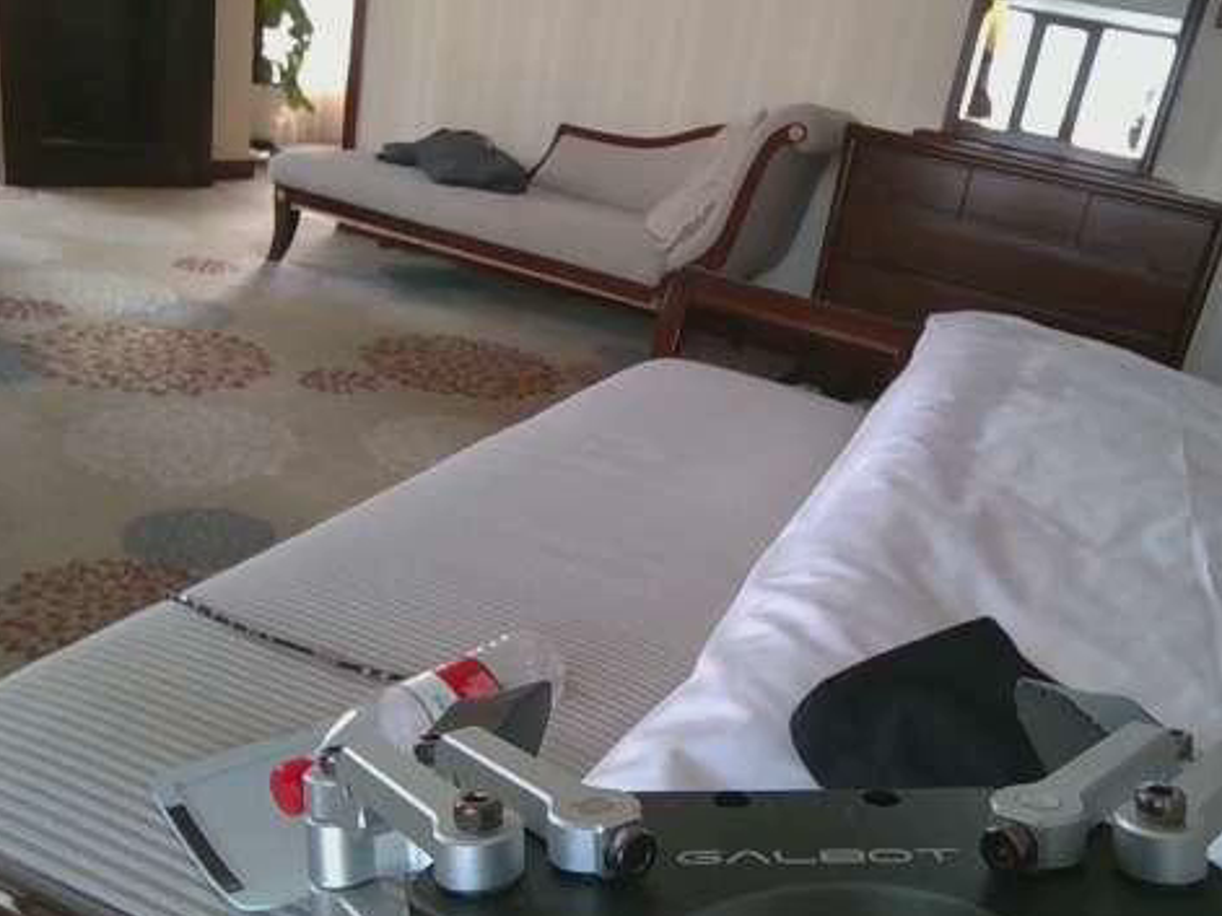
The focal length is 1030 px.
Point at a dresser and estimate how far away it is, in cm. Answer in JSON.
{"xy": [943, 221], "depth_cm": 313.8}
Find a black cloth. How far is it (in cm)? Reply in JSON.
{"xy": [457, 156], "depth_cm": 353.3}
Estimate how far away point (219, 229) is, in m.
3.842
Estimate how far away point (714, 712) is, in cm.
54.2
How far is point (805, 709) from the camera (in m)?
0.508
